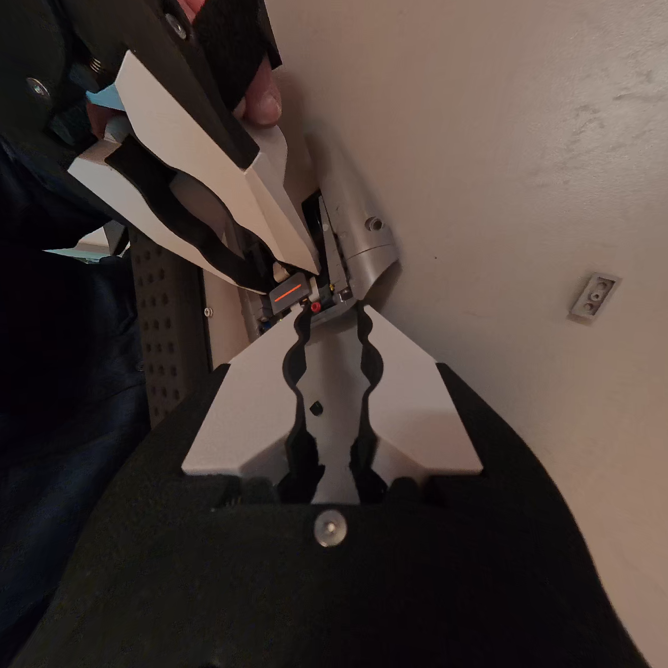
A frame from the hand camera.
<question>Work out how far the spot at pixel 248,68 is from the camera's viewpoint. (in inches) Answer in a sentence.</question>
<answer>The range from the camera to the spot at pixel 248,68 is 3.9 inches.</answer>
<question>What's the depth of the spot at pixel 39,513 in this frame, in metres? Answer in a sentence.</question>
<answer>From the viewpoint of this photo, the spot at pixel 39,513 is 0.225 metres away.</answer>
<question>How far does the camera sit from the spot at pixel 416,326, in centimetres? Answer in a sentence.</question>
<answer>The spot at pixel 416,326 lies at roughly 14.4 centimetres from the camera.</answer>
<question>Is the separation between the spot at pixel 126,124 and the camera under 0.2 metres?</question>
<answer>yes</answer>
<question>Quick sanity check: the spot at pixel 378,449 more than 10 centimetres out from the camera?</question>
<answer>no</answer>
